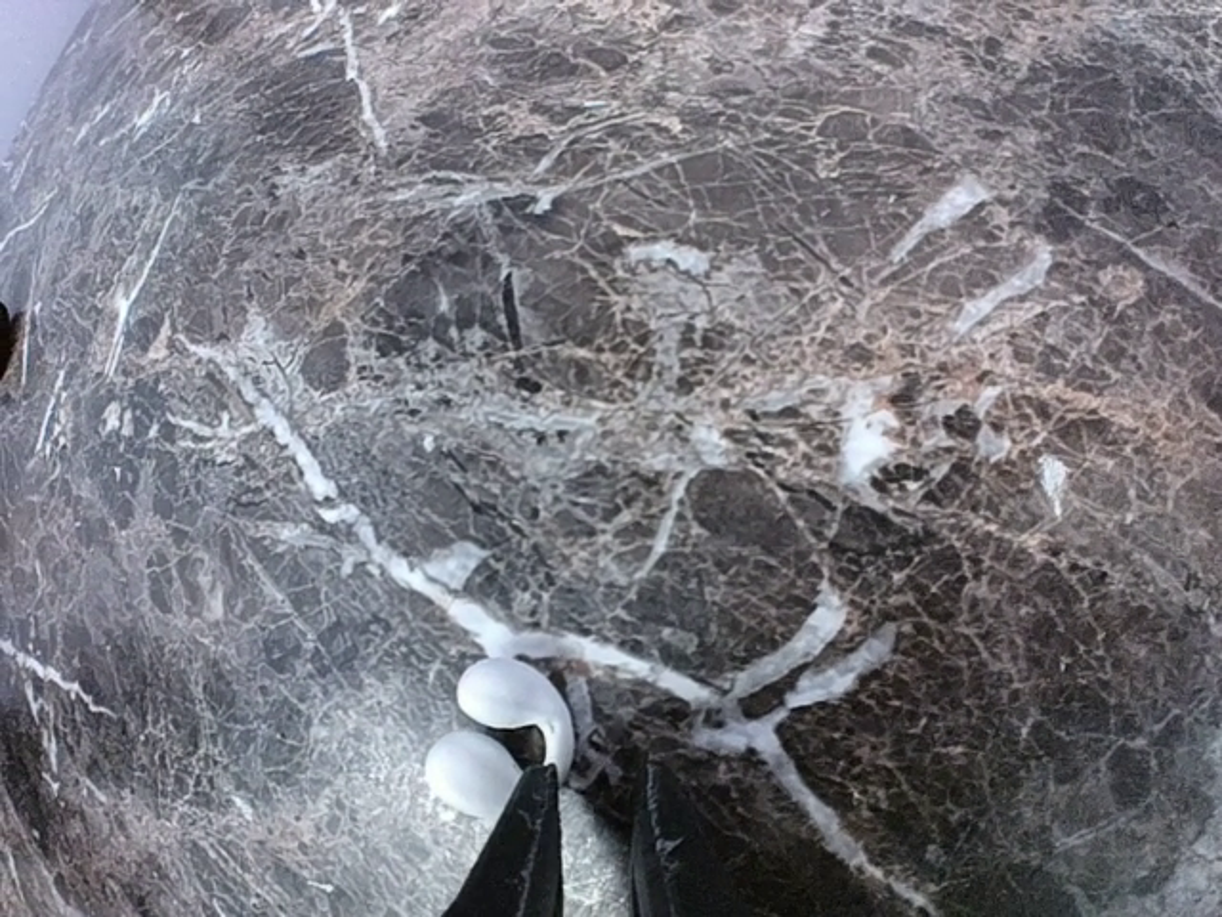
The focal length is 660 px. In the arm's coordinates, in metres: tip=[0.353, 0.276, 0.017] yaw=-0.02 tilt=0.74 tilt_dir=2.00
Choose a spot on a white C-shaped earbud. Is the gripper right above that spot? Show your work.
White C-shaped earbud: pixel (472, 772)
Spot straight below the gripper: (595, 792)
Offset right in the image ≈ -0.023 m
Offset up in the image ≈ 0.001 m
Image right, in the arm's axes = (cos(yaw), sin(yaw)) = (cos(-0.02), sin(-0.02)) = (1.000, -0.020)
Image up, in the arm's axes = (-sin(yaw), cos(yaw)) = (0.020, 1.000)
Move = offset right * image right + offset up * image up = -0.023 * (1.000, -0.020) + 0.001 * (0.020, 1.000) = (-0.023, 0.001) m
New position = tip + move = (0.353, 0.276) + (-0.023, 0.001) = (0.330, 0.277) m
Distance to move = sqrt((-0.023)^2 + 0.001^2) = 0.023 m
Lined up (within 0.02 m)? 0.023 >= 0.02, so no
